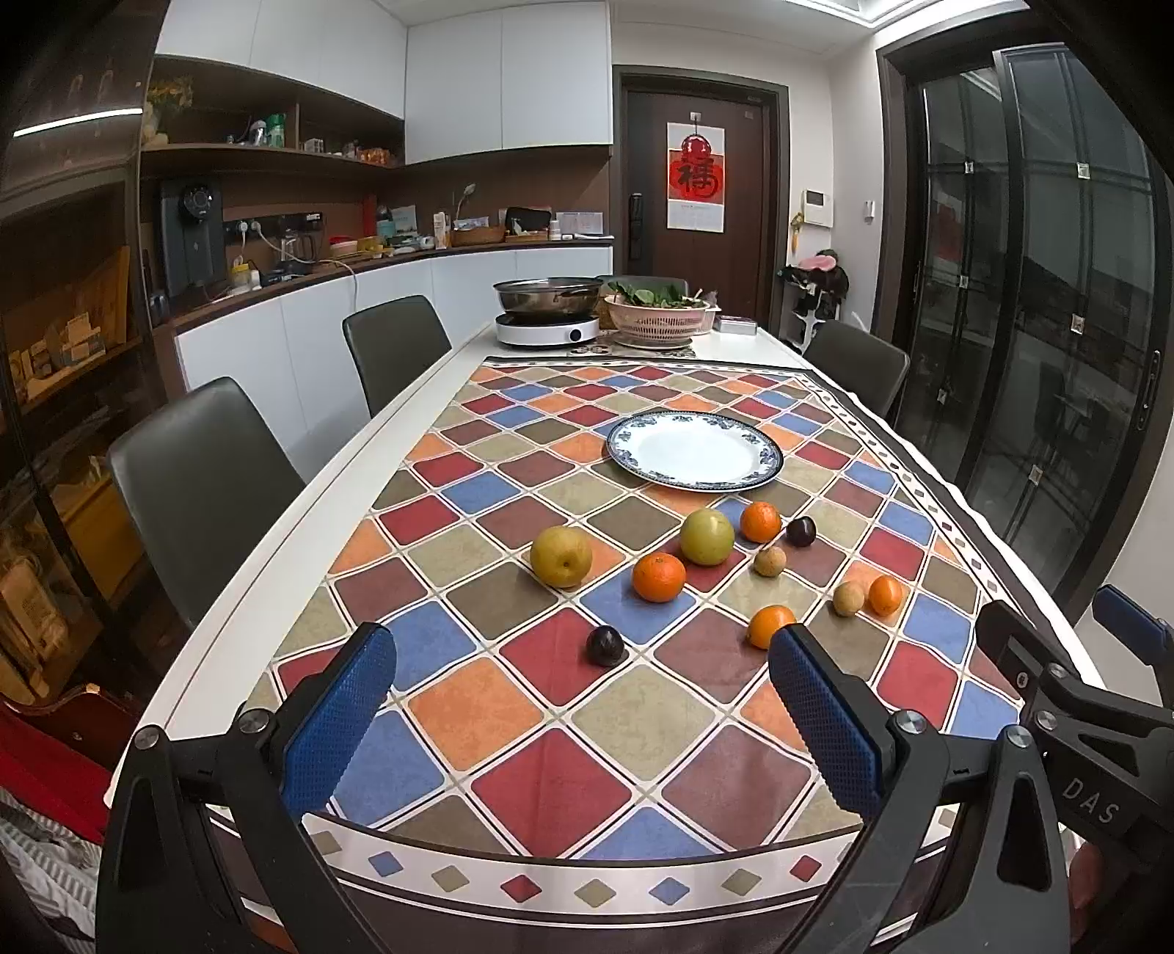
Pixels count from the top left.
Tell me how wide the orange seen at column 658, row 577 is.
About 4.1 centimetres.
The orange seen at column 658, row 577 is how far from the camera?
About 32.6 centimetres.
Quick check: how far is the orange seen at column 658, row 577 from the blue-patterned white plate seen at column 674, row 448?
About 26.1 centimetres.
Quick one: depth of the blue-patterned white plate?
About 55.0 centimetres.
